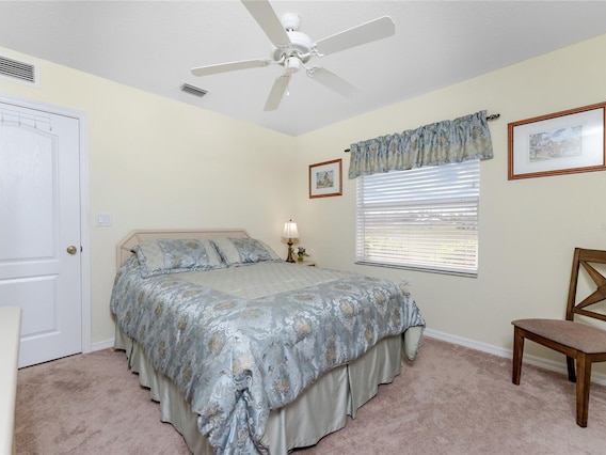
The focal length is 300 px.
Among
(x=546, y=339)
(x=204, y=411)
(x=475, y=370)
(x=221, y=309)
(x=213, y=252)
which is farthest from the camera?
(x=213, y=252)

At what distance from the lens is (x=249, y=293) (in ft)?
5.81

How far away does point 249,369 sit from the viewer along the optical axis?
1.19m

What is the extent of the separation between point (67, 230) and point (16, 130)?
0.83m

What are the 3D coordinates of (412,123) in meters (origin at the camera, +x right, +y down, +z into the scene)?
(1.12, -1.07, 3.10)

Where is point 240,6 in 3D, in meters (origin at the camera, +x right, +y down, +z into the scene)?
(-0.38, -1.32, 1.79)

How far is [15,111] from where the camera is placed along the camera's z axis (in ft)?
7.38

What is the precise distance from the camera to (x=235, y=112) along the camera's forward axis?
11.2 feet

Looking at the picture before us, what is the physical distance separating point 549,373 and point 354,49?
2836mm

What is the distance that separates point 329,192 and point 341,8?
225cm

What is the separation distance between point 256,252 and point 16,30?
245 cm

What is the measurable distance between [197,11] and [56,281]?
2347 millimetres

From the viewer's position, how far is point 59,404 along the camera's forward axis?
1839mm

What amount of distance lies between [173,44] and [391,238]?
106 inches

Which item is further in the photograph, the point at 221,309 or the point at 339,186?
the point at 339,186

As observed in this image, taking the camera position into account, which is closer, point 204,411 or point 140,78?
point 204,411

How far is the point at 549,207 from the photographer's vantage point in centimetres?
235

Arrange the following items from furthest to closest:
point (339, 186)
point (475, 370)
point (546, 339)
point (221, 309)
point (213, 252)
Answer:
point (339, 186) → point (213, 252) → point (475, 370) → point (546, 339) → point (221, 309)

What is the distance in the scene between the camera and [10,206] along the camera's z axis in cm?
223

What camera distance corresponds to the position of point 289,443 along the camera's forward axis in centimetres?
145

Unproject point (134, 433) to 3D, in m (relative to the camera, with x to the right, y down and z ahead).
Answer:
(-0.91, 1.11, 1.60)

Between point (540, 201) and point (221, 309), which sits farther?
point (540, 201)

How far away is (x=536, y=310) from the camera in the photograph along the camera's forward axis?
7.95 ft
